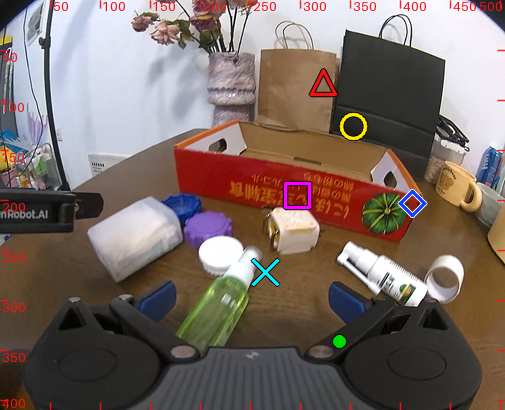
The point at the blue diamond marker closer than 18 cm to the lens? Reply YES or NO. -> NO
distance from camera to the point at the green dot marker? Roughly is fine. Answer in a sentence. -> The distance between the lens and the point at the green dot marker is 6 cm.
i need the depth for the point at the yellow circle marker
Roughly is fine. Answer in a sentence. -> From where the picture was taken, the point at the yellow circle marker is about 48 cm away.
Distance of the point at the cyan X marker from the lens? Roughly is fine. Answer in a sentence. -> Along the camera's viewing axis, the point at the cyan X marker is 22 cm out.
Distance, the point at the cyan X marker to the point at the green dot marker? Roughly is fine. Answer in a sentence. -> The distance of the point at the cyan X marker from the point at the green dot marker is about 16 cm.
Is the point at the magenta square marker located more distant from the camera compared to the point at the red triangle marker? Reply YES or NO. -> NO
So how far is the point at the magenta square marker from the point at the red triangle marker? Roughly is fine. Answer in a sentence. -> The point at the magenta square marker and the point at the red triangle marker sit about 40 cm from each other.
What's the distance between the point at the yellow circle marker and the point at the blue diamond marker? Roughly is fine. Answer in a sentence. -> Measured in 3D, the distance from the point at the yellow circle marker to the point at the blue diamond marker is 33 cm.
